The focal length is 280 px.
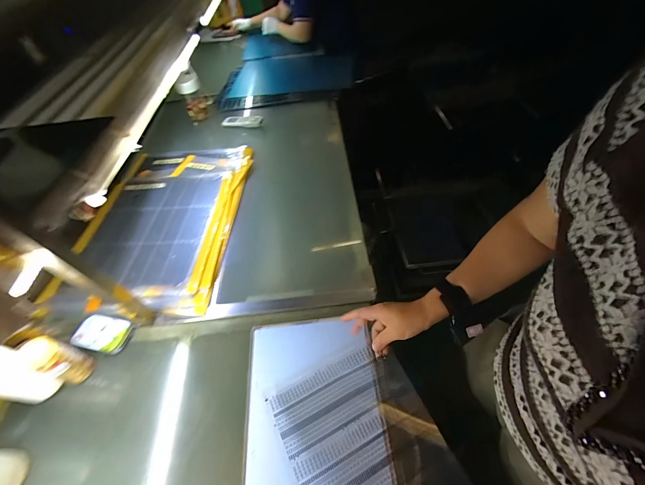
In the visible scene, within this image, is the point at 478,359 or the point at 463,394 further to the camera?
the point at 463,394

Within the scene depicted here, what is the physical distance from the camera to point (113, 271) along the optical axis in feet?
2.307

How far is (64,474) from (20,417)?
135 millimetres

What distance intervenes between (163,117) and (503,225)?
1.166 m

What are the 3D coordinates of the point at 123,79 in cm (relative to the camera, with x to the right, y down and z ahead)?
(-58.6, -47.7, 83.8)

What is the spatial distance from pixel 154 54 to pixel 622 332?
3.528ft

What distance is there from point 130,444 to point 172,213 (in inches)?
21.68

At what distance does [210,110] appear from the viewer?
1.096 metres

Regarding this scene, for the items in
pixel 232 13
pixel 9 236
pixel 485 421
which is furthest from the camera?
pixel 232 13

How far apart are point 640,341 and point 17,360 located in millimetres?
796

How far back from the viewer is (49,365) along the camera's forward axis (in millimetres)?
499

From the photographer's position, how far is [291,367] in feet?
1.744

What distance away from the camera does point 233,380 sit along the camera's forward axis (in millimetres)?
571

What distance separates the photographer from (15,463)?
1.518 ft

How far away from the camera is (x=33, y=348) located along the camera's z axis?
1.625ft

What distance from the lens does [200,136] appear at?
3.805 feet

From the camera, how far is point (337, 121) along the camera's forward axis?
1177 mm

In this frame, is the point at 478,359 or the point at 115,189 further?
the point at 115,189

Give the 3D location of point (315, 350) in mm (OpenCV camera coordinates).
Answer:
(-14, 206, 544)

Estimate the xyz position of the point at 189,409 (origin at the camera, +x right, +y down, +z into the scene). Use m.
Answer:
(-0.245, 0.307, 0.525)

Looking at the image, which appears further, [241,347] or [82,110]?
[82,110]

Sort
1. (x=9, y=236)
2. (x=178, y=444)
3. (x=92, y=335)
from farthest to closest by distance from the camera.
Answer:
(x=92, y=335) → (x=178, y=444) → (x=9, y=236)

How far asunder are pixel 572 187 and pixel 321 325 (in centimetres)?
46.2
